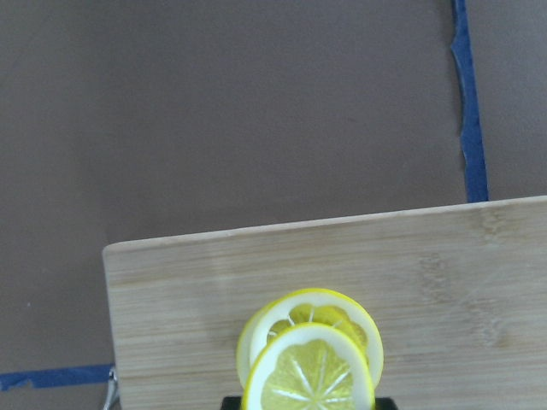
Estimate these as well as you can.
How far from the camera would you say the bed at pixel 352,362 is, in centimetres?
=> Not visible
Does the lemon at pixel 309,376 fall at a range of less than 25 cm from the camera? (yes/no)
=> Yes
